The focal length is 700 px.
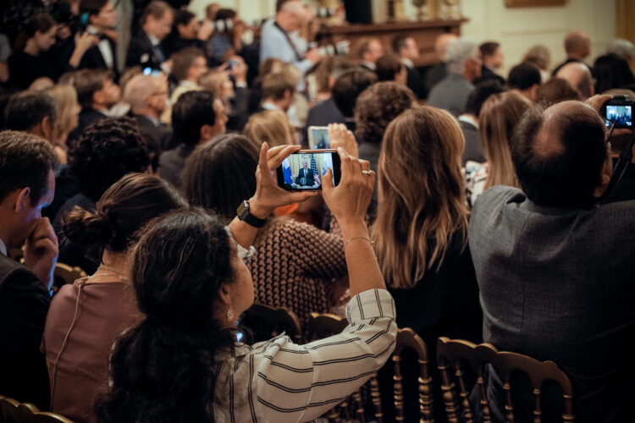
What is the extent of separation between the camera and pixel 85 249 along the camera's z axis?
2688mm

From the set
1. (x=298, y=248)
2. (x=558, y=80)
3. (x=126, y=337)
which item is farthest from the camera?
(x=558, y=80)

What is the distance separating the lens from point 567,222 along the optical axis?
1.61 meters

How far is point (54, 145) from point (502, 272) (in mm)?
2726

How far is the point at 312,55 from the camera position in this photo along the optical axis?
7.14 meters

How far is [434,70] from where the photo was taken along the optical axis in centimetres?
748

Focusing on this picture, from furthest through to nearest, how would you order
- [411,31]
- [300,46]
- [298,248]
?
[411,31], [300,46], [298,248]

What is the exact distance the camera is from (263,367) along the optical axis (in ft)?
4.09

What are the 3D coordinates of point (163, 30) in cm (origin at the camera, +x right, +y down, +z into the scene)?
(-148, -174, 674)

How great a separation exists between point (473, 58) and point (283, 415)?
5243mm

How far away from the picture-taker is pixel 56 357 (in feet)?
5.21

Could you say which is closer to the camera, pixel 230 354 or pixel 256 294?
pixel 230 354

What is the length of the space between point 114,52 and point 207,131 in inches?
141

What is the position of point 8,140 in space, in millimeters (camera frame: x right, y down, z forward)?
(-921, -211, 2092)

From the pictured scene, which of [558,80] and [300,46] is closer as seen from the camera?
[558,80]

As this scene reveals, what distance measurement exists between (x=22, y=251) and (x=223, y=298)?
1808mm

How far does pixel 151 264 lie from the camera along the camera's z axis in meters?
1.25

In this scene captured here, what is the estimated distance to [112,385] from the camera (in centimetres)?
125

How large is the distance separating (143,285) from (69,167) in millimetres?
1689

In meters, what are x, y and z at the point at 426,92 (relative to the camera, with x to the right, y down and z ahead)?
(1.22, -1.33, 7.84)

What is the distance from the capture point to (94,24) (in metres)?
6.36

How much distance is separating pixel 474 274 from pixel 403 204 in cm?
32

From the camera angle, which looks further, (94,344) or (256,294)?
(256,294)
